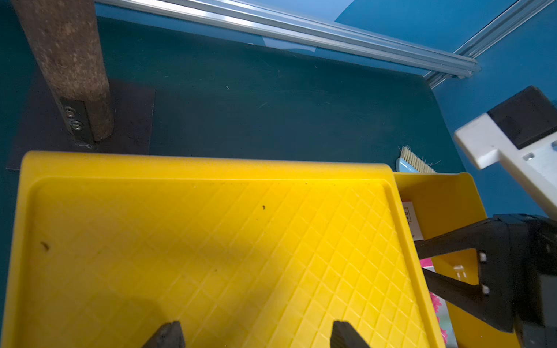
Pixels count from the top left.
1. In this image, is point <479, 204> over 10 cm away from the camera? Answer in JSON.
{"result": true}
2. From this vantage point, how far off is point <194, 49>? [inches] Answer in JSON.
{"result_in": 15.8}
